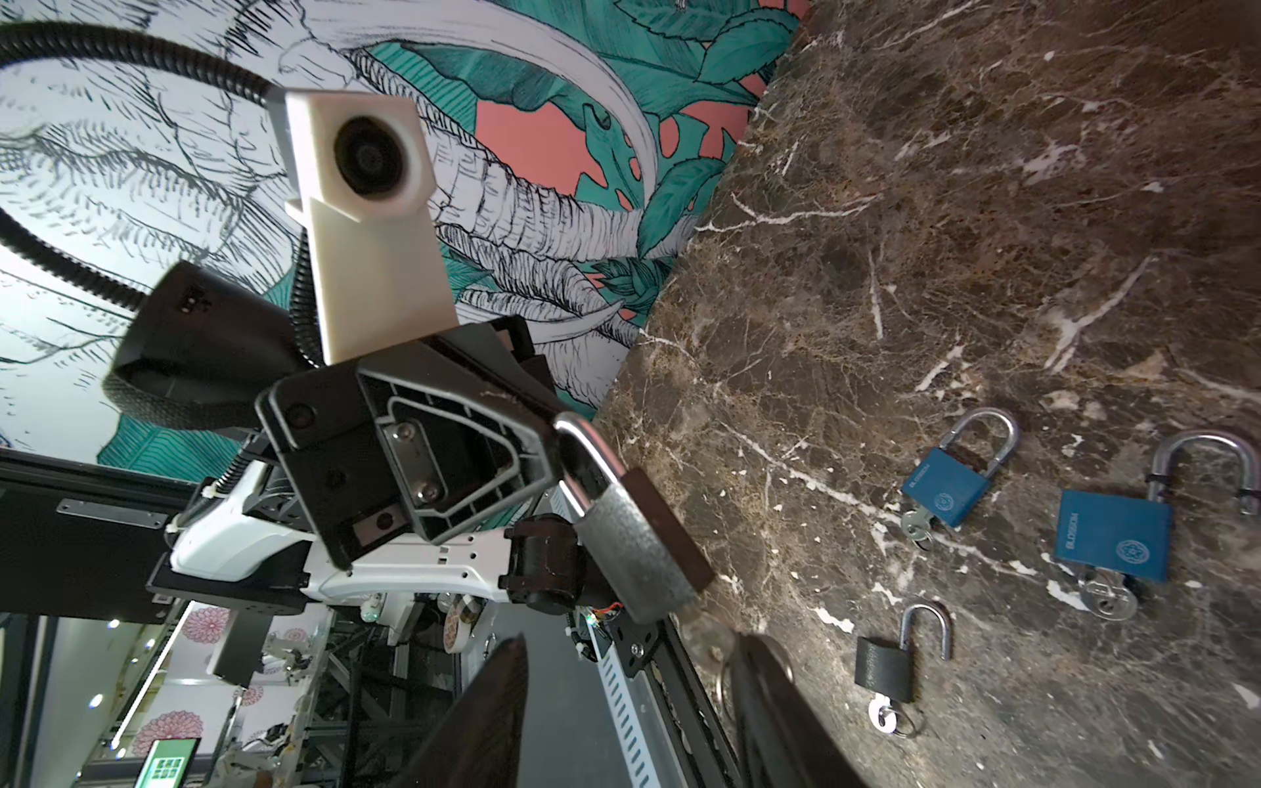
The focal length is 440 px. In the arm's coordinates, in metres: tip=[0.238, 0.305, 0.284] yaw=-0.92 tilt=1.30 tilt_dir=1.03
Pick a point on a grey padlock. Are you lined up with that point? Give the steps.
Grey padlock: at (634, 545)
Spot straight below the gripper: (1038, 714)
Error right in the picture ~ 0.012 m (measured in the arm's xy plane; from this camera angle, the point appears left of the landing spot)
Error up in the picture ~ 0.019 m
Picture right, in the arm's axes = (cos(yaw), sin(yaw)) = (cos(-0.92), sin(-0.92)) = (0.606, -0.796)
Picture up, in the arm's axes = (-sin(yaw), cos(yaw)) = (0.796, 0.606)
Move = error right * picture right + error up * picture up = 0.012 * (0.606, -0.796) + 0.019 * (0.796, 0.606) = (0.022, 0.002) m
New position = tip + move = (0.238, 0.305) + (0.022, 0.002) = (0.260, 0.307) m
Length of the move = sqrt(0.022**2 + 0.002**2) = 0.022 m
Lined up (within 0.02 m)? 0.022 >= 0.02, so no
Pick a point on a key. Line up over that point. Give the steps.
Key: at (706, 640)
Spot straight below the gripper: (1038, 714)
Error right in the picture ~ -0.230 m
Error up in the picture ~ 0.068 m
Picture right, in the arm's axes = (cos(yaw), sin(yaw)) = (cos(-0.92), sin(-0.92)) = (0.606, -0.796)
Picture up, in the arm's axes = (-sin(yaw), cos(yaw)) = (0.796, 0.606)
Move = error right * picture right + error up * picture up = -0.230 * (0.606, -0.796) + 0.068 * (0.796, 0.606) = (-0.085, 0.224) m
New position = tip + move = (0.238, 0.305) + (-0.085, 0.224) = (0.153, 0.529) m
Length of the move = sqrt((-0.085)**2 + 0.224**2) = 0.240 m
Lined up before moving (within 0.02 m)? 0.240 >= 0.02, so no
